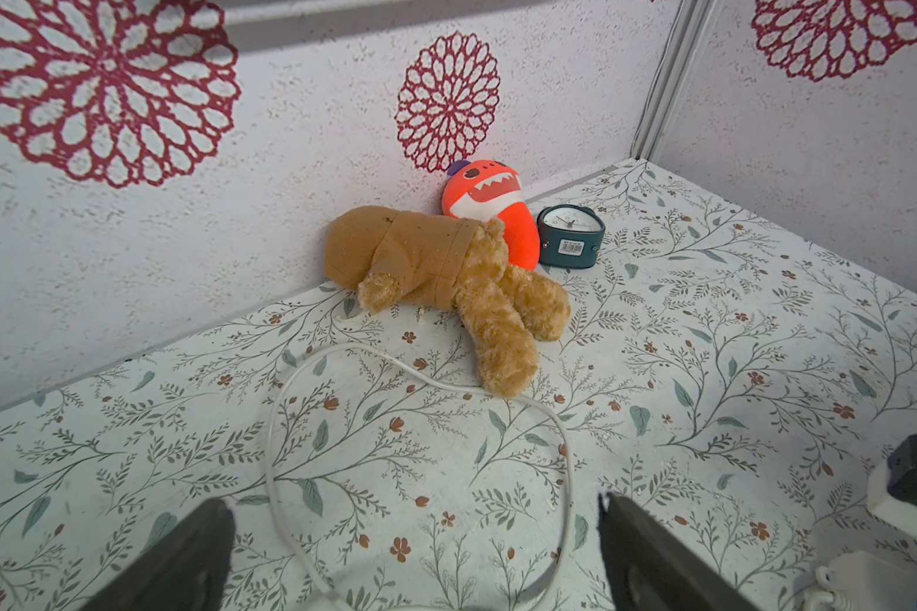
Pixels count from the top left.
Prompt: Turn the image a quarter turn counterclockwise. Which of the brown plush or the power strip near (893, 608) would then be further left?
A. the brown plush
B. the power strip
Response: A

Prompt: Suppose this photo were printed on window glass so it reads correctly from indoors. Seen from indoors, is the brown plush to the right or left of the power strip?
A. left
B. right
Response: A

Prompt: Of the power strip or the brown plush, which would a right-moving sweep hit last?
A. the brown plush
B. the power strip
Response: B

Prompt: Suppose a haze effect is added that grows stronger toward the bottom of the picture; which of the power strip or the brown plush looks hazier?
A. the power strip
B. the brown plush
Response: A

